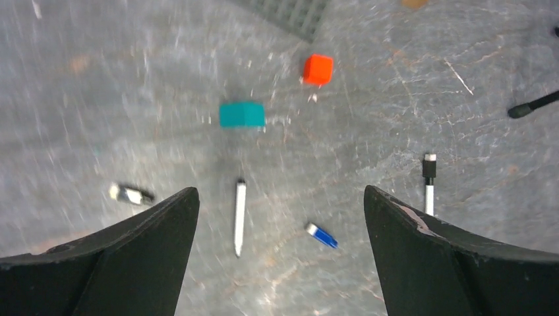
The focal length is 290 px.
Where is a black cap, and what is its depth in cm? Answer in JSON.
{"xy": [132, 194], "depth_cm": 28.3}
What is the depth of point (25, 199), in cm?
26.5
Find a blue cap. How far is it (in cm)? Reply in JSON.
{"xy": [322, 235], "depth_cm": 33.3}
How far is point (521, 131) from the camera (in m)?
0.428
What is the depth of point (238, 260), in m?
0.319
